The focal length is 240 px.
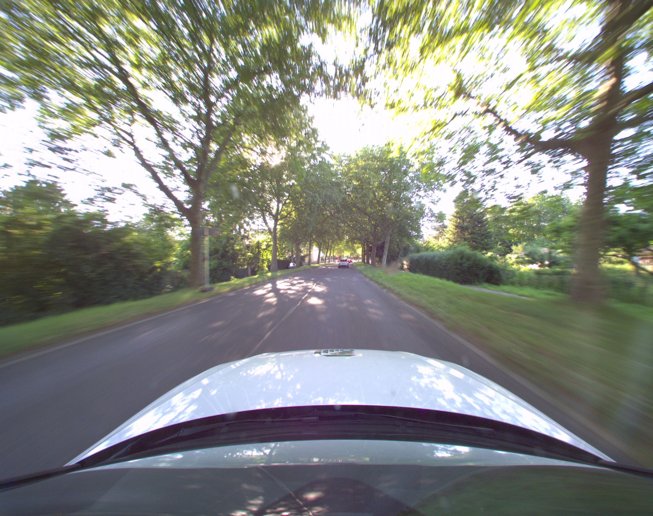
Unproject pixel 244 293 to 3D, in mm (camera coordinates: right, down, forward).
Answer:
(-4007, 1662, 11282)

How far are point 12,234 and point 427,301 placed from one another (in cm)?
1703

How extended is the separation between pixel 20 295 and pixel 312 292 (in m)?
12.7

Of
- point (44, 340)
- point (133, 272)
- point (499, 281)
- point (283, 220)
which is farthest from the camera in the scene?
point (283, 220)

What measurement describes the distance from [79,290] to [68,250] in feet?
8.38

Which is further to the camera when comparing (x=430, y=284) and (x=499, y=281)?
(x=499, y=281)

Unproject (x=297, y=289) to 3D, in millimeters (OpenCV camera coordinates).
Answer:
(-1714, 1651, 12479)

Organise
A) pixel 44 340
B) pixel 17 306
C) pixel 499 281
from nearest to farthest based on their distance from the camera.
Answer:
pixel 44 340
pixel 17 306
pixel 499 281

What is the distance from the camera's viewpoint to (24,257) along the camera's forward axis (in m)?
10.2

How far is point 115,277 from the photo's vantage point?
13719 millimetres

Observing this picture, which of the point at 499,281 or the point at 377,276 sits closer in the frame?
the point at 377,276

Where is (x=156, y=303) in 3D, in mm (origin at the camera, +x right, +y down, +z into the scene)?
(-5729, 1526, 8037)

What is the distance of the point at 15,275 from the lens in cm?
980

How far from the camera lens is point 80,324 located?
5.39m

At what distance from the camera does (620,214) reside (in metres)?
16.4

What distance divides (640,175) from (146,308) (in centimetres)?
1823

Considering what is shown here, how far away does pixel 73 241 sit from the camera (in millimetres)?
11161

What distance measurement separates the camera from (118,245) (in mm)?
14771

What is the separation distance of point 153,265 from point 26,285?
8.63 metres

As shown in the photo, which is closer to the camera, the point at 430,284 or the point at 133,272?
the point at 430,284

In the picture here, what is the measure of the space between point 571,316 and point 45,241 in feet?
57.5

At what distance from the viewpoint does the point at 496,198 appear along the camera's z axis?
13.5 metres

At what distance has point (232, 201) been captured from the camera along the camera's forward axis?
17025 millimetres
